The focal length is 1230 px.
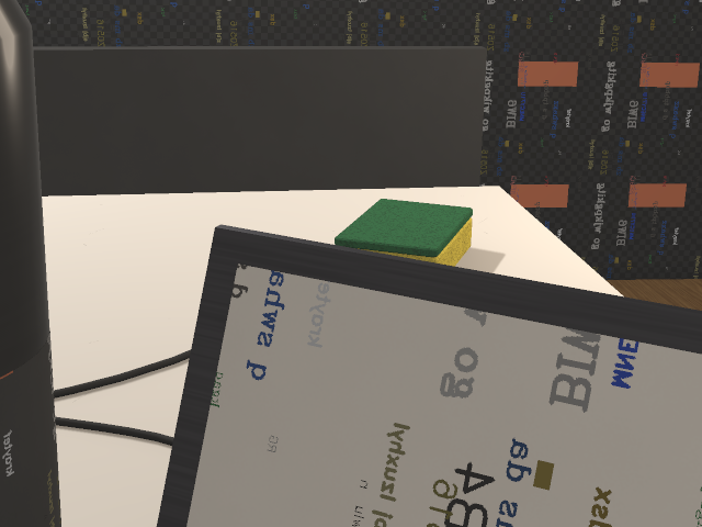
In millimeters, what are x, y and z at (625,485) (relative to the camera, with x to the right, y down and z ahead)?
(58, 47, 260)

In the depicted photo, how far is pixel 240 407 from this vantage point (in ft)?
0.992

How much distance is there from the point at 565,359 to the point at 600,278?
0.600m

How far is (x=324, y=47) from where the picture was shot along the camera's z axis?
1.143 meters

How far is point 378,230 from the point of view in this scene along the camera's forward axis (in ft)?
2.782

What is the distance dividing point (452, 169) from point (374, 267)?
0.910 meters

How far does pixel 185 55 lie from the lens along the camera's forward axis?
1.114 m

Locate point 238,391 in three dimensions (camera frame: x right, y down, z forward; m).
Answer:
(-0.028, 0.031, 0.303)

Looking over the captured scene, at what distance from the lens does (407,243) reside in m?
0.820

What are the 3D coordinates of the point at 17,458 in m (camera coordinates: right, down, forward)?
(-0.081, 0.047, 0.299)

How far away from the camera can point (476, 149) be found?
1190 millimetres

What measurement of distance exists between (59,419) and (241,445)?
0.337 m

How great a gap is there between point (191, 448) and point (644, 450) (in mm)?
113

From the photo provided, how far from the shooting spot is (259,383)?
0.301 metres

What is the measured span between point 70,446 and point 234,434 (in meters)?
0.316

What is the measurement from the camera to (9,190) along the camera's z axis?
0.282 m

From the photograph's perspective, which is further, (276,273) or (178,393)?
(178,393)

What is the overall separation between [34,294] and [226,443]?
0.059m

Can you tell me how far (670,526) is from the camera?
255 millimetres
